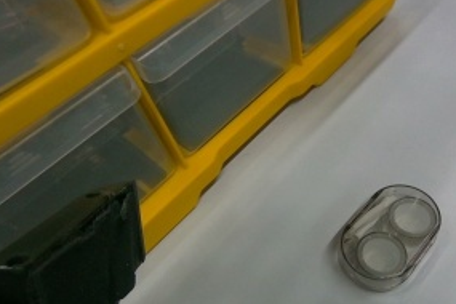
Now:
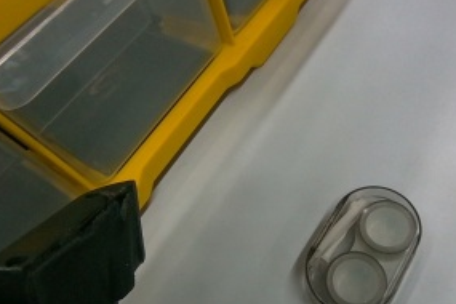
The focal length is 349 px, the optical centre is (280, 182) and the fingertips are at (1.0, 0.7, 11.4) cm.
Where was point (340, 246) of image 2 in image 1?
[371, 228]
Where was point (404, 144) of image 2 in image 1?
[434, 158]
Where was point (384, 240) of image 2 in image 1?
[409, 227]
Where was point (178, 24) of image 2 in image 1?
[258, 45]
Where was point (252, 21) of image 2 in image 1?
[318, 48]
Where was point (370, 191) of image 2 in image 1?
[401, 188]
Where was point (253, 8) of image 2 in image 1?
[320, 39]
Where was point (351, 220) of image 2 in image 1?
[382, 209]
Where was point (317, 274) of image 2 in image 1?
[350, 245]
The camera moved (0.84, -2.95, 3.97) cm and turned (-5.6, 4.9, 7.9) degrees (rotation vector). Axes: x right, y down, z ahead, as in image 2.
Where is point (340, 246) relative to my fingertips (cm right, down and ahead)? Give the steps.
Match in image 1: (371, 228)
Lens distortion: small
Without the rotation = (371, 228) rotated by (5.6, -4.9, -7.9) degrees = (342, 183)
Shift in y = 183 - 246 = -63 px
Pixels from centre = 183 - 182 = 1 px
Depth = (focal length * move down - pixels from centre * move ahead) / shift = (349 * (-2.95) - 1 * 3.97) / (-63) = (-1029.55 - 3.97) / (-63) = -1033.52 / (-63) = 16.4 cm
Right of the camera = (x - centre x) * depth / focal length = (340 - 280) * 16.4 / 349 = 2.8 cm
Down from the camera = (y - centre y) * depth / focal length = (246 - 182) * 16.4 / 349 = 3.0 cm
From the fingertips = (right, down, depth) - fingertips = (2.8, 3.0, 16.4) - (1.0, 0.7, 11.4) = (1.8, 2.3, 5.0) cm
If I closed now, would that point be between the fingertips? no
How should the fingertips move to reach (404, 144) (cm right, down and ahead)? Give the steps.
Match in image 1: (434, 158)
Lens distortion: small
Without the rotation = (434, 158) rotated by (5.6, -4.9, -7.9) degrees = (395, 106)
Shift in y = 106 - 144 = -38 px
Pixels from centre = 106 - 182 = -76 px
Depth = (focal length * move down - pixels from centre * move ahead) / shift = (349 * (-2.95) - (-76) * 3.97) / (-38) = (-1029.55 - (-301.72)) / (-38) = -727.83 / (-38) = 19.2 cm
Right of the camera = (x - centre x) * depth / focal length = (404 - 280) * 19.2 / 349 = 6.8 cm
Down from the camera = (y - centre y) * depth / focal length = (144 - 182) * 19.2 / 349 = -2.1 cm
From the fingertips = (right, down, depth) - fingertips = (6.8, -2.1, 19.2) - (1.0, 0.7, 11.4) = (5.8, -2.8, 7.8) cm
If I closed now, would that point be between the fingertips? no
